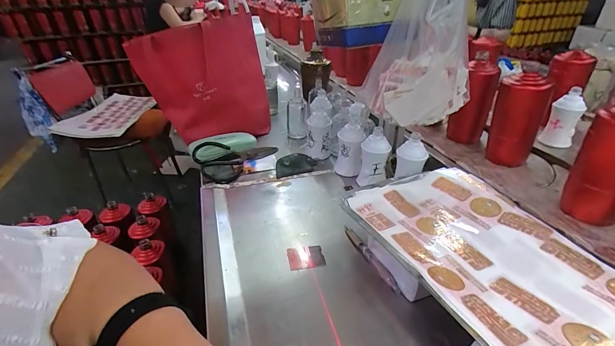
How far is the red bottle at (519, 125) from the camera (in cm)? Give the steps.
Edge pixels: (530, 72), (507, 166)
Actual size ≈ 19.5 cm
Size in the image = sqrt((530 - 507)^2 + (166 - 72)^2) = 97 px
Focal length ≈ 310 px
Depth = focal length * actual size / size in the image = 310 * 19.5 / 97 = 62.3 cm
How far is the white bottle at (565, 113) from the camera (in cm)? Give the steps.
Edge pixels: (578, 86), (551, 147)
Actual size ≈ 13.8 cm
Size in the image = sqrt((578 - 551)^2 + (147 - 86)^2) = 67 px
Depth = focal length * actual size / size in the image = 310 * 13.8 / 67 = 63.9 cm
